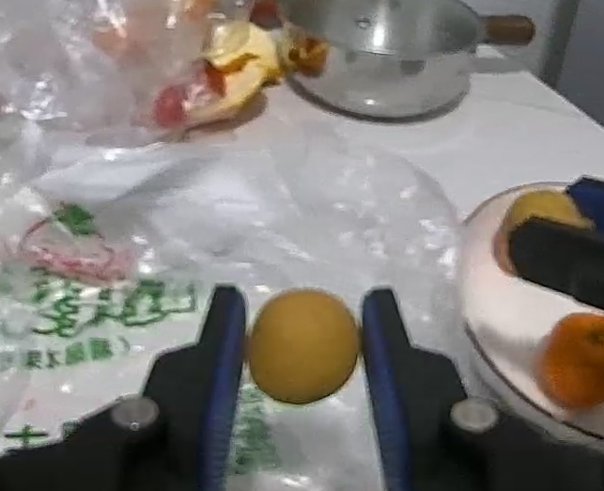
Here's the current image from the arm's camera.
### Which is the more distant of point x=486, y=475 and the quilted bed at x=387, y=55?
Quilted bed not visible

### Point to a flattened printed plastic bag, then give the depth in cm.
x=39, y=308, 27 cm

